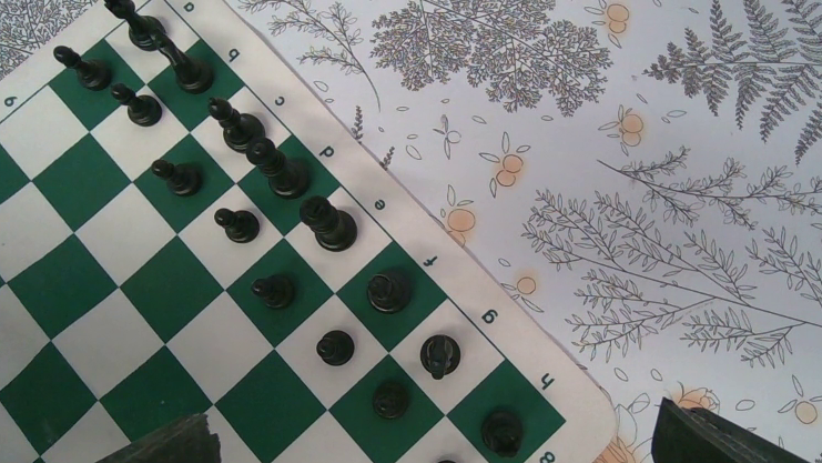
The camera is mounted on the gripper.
The estimated depth of the board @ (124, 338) from the camera is 22.1 cm.
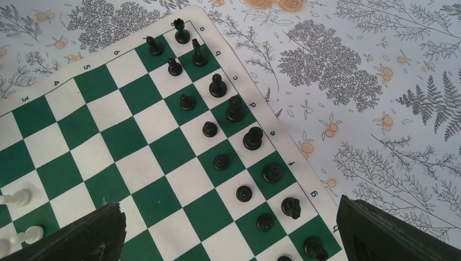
The estimated depth of the board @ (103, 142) from the camera is 24.4 cm.
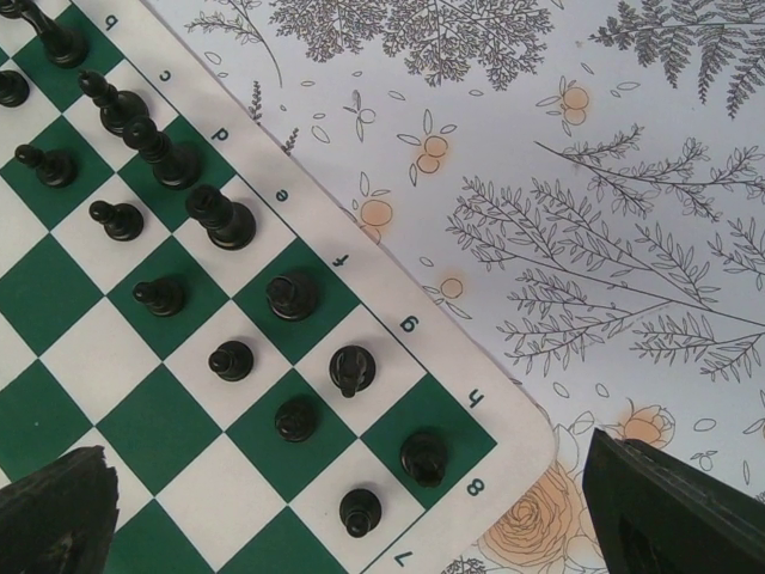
The estimated depth of the board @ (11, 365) from the camera is 20.7 cm.
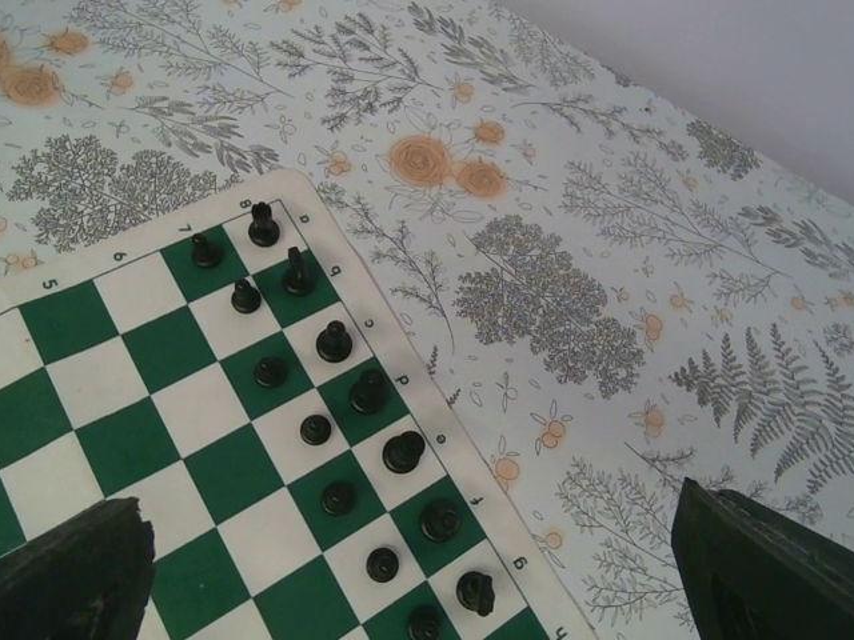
The estimated depth of the pawn @ (243, 299) from the camera is 30.6 cm.
